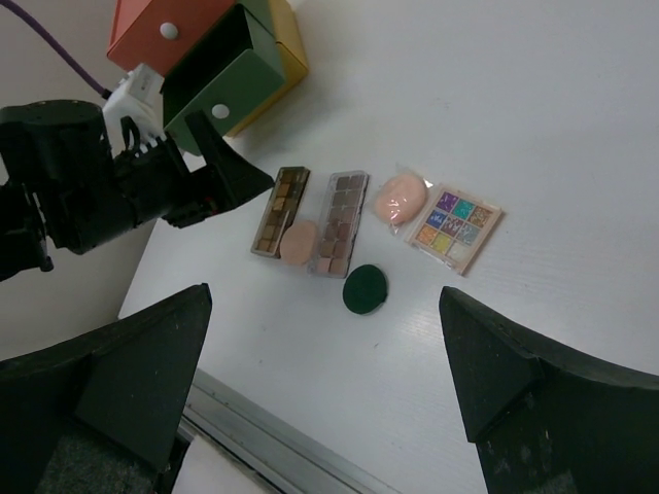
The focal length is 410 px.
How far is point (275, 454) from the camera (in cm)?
42.6
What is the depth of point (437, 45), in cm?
48.3
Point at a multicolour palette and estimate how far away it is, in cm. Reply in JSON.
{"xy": [458, 227], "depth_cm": 38.0}
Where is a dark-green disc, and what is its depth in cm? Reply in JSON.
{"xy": [362, 289], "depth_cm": 41.8}
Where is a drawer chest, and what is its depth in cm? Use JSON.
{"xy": [207, 53], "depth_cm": 57.0}
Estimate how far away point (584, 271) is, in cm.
30.8
